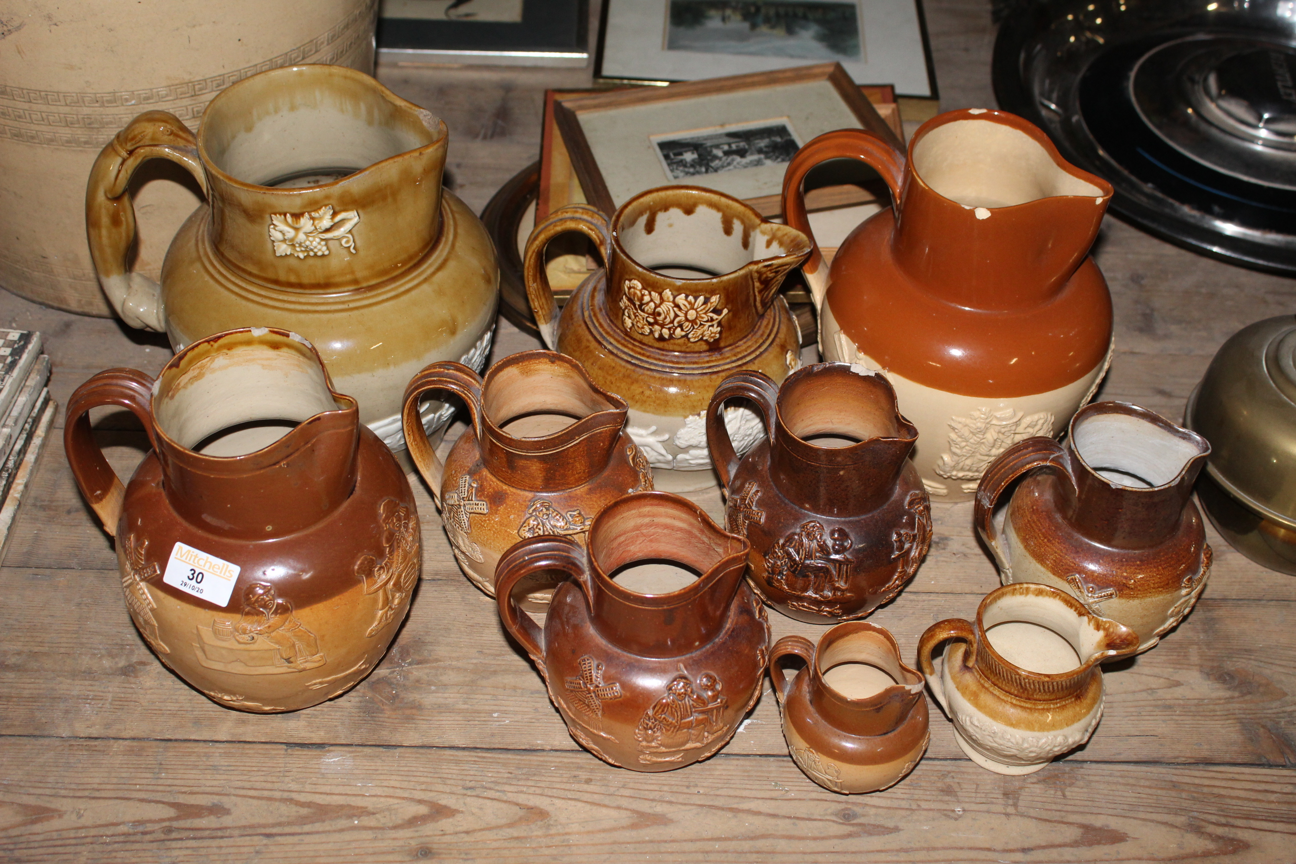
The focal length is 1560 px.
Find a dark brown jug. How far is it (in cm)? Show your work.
Location: (253, 520)
Opposite edges: (175, 356), (336, 693)
Size in pixels = sqrt((336 - 175)^2 + (693 - 356)^2) = 373 px
Physical size ≈ 18.8 cm
Depth = focal length * physical size / size in pixels = 1560 * 18.8 / 373 = 78.6 cm
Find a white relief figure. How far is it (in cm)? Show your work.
Location: (311, 231)
Opposite edges: (270, 237), (359, 220)
Size in pixels = sqrt((359 - 270)^2 + (237 - 220)^2) = 91 px
Physical size ≈ 4.9 cm
Depth = focal length * physical size / size in pixels = 1560 * 4.9 / 91 = 84.0 cm
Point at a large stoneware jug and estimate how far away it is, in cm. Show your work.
Location: (307, 233)
Opposite edges: (105, 152), (494, 303)
Size in pixels = sqrt((494 - 105)^2 + (303 - 152)^2) = 417 px
Physical size ≈ 23.4 cm
Depth = focal length * physical size / size in pixels = 1560 * 23.4 / 417 = 87.5 cm
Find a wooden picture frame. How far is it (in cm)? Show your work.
Location: (712, 108)
Opposite edges: (567, 147), (870, 102)
Size in pixels = sqrt((870 - 567)^2 + (147 - 102)^2) = 306 px
Physical size ≈ 22.7 cm
Depth = focal length * physical size / size in pixels = 1560 * 22.7 / 306 = 115.7 cm
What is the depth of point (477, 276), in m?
0.906
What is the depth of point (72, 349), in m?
1.064
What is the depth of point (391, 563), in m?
0.809
